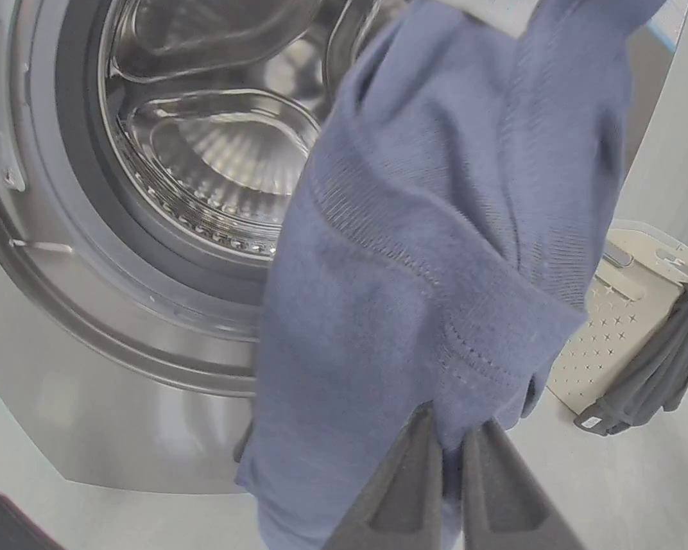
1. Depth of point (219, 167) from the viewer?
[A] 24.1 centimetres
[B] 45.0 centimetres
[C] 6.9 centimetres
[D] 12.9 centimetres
B
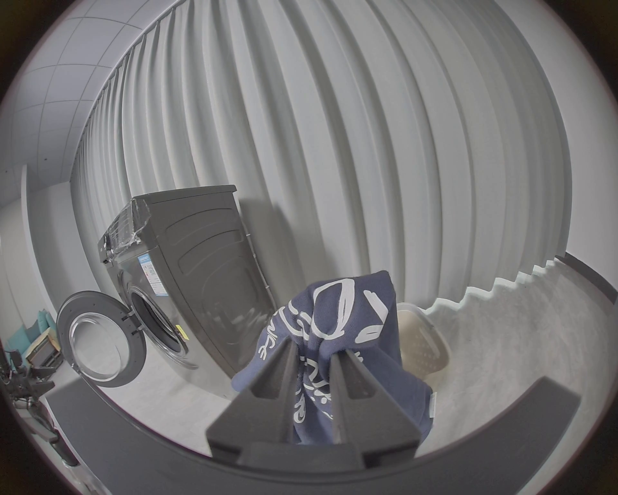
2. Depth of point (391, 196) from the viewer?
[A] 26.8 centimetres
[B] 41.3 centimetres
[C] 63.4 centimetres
C
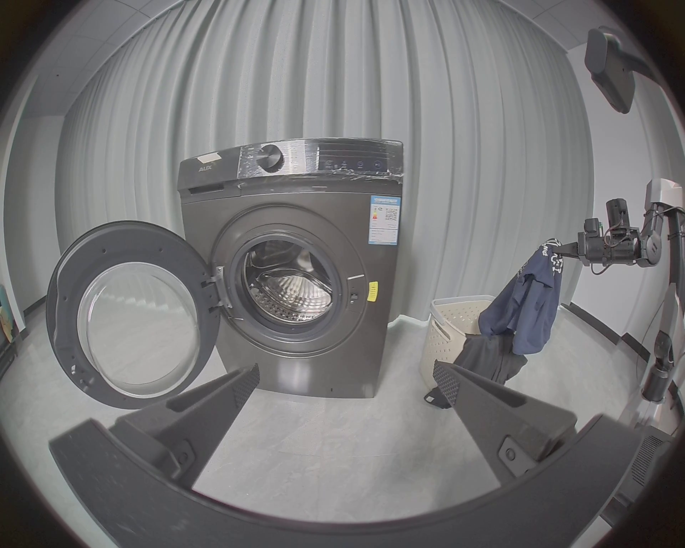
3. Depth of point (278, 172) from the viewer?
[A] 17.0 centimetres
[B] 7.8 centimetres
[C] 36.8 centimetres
C
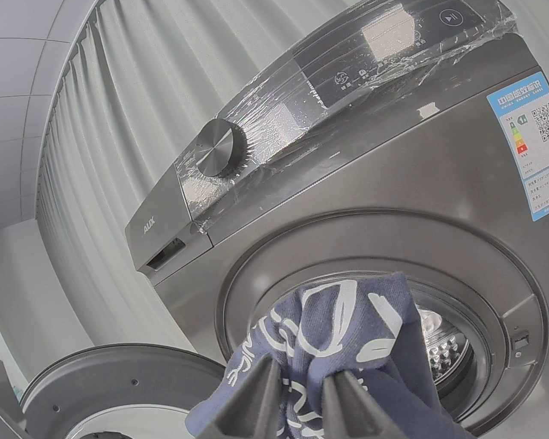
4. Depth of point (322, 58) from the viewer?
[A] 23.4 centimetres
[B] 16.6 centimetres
B
